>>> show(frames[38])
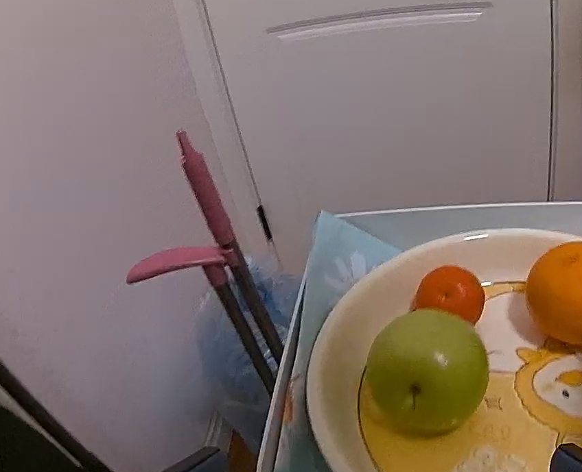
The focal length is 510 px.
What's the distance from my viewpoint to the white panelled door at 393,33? Around 104 cm
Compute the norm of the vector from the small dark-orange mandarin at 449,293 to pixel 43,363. Around 60 cm
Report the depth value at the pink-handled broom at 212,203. Around 45 cm
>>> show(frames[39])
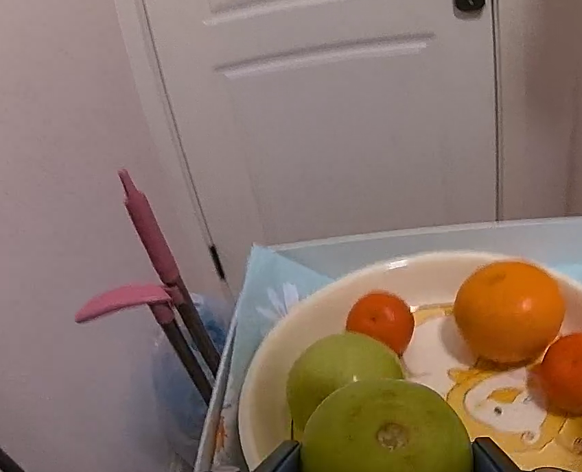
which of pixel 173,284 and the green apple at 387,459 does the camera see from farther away Pixel 173,284
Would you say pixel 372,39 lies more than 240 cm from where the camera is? No
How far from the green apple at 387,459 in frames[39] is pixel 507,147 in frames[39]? Around 116 cm
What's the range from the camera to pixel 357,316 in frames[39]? Around 26 cm
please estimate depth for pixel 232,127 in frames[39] Around 119 cm
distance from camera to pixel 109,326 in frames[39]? Around 94 cm
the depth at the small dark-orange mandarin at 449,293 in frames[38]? Around 25 cm
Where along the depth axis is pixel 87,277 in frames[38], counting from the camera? Around 77 cm
